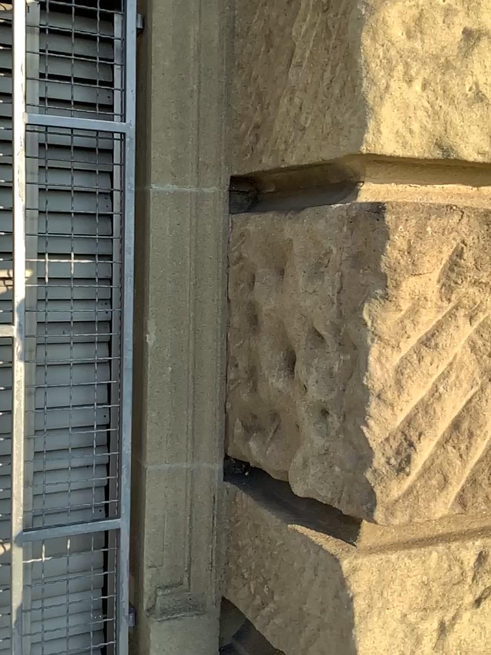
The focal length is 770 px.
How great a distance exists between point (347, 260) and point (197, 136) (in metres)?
0.46

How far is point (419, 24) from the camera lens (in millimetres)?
1040

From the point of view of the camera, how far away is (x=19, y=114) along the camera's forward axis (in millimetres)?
1305

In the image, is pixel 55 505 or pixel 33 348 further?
pixel 55 505

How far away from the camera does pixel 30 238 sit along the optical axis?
1350mm

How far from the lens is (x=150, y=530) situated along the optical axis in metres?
1.46

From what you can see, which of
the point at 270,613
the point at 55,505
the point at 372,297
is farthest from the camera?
the point at 55,505

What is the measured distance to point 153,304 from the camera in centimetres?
142

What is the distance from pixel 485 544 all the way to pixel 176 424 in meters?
0.57

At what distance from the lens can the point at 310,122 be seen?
1.14 m

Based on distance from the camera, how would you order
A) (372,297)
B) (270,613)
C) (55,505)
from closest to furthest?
1. (372,297)
2. (270,613)
3. (55,505)

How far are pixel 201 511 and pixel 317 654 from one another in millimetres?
387

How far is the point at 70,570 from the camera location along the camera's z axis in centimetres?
154

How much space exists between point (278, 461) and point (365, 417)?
0.88ft

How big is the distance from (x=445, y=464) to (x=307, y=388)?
0.23m

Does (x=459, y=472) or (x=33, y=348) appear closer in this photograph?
(x=459, y=472)

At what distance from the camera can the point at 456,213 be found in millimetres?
1057

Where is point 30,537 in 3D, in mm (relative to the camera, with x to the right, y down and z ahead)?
(-410, 399, 1490)

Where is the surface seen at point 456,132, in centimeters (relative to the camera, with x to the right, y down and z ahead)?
(30, -27, 108)

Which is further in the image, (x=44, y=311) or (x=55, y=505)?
(x=55, y=505)

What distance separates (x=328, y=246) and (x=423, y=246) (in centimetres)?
14

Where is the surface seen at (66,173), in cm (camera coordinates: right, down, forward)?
(-33, -29, 142)

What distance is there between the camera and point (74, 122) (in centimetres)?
142
